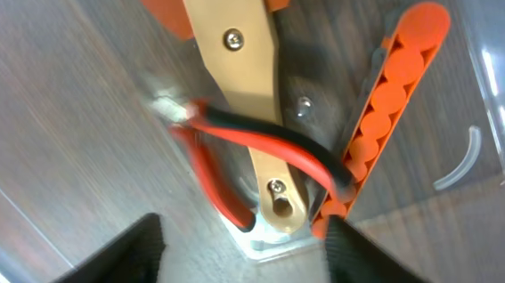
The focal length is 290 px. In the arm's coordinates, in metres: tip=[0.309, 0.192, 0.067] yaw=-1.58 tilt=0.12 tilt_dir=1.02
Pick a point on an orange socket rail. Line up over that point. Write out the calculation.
Orange socket rail: at (414, 43)
Where the gripper would land: (252, 152)
Error right in the image ~ 0.065 m
Error up in the image ~ 0.056 m
Image right, in the arm's axes = (cos(yaw), sin(yaw)) = (cos(-1.58), sin(-1.58)) = (-0.009, -1.000)
Image up, in the arm's axes = (-sin(yaw), cos(yaw)) = (1.000, -0.009)
Move = error right * image right + error up * image up = 0.065 * (-0.009, -1.000) + 0.056 * (1.000, -0.009) = (0.055, -0.066) m
Goal = tip + move = (0.309, 0.192) + (0.055, -0.066) = (0.364, 0.126) m
Distance to move = sqrt(0.055**2 + (-0.066)**2) = 0.086 m
Lined up before the move (within 0.02 m)? 0.086 >= 0.02, so no
